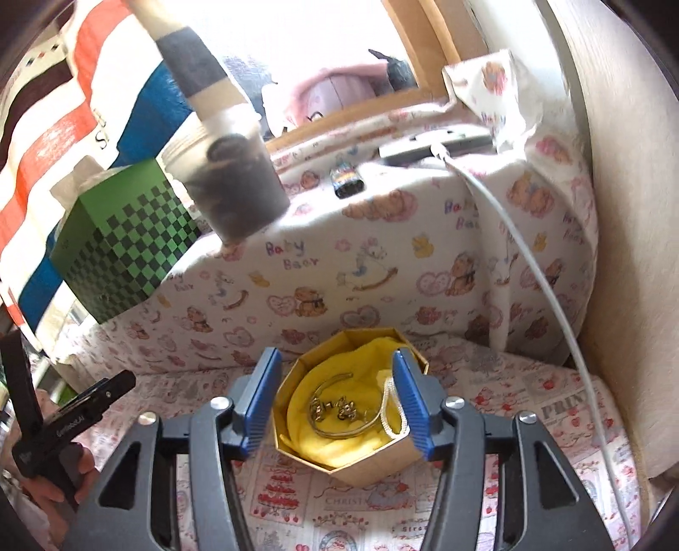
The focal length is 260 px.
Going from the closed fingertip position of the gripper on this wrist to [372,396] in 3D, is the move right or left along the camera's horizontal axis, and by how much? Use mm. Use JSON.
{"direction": "right", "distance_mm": 25}

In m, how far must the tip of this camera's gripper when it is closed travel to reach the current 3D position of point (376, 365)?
0.079

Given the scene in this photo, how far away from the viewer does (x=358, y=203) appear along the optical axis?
16.6 centimetres

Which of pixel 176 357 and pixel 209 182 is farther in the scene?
pixel 176 357

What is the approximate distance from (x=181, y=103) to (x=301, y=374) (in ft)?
0.905

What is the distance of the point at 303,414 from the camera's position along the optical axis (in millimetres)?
188

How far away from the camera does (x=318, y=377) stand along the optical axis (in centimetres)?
21.1

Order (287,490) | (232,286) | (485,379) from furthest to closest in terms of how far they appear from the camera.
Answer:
(232,286) → (485,379) → (287,490)

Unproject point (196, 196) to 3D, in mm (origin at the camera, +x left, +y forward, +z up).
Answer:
(119, 187, 76)

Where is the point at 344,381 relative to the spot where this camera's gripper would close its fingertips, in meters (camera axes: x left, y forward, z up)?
(-0.005, 0.078, -0.043)

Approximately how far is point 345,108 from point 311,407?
0.319m

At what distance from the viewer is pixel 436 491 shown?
0.405 ft

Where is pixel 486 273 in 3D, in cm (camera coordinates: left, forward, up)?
(-11.3, 17.4, 1.0)

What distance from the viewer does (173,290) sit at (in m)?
0.229

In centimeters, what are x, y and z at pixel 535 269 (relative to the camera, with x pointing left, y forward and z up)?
(-9.4, 9.7, 0.8)

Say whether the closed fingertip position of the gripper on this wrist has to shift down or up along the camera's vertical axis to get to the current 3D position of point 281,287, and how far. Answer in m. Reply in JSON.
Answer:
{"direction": "up", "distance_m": 0.036}

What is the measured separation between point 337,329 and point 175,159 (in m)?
0.208

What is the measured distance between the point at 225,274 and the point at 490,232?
0.210m

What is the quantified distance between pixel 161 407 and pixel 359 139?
1.395ft

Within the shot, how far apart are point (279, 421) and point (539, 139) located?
28.8 centimetres

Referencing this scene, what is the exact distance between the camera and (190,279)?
8.55 inches

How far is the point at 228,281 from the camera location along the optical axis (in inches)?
8.51

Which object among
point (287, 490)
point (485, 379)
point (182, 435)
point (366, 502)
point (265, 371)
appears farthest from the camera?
point (485, 379)

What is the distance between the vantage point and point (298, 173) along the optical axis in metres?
0.255

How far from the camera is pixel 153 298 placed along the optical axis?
0.777ft

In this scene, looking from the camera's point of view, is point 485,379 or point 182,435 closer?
point 182,435

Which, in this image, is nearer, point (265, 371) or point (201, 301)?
point (265, 371)
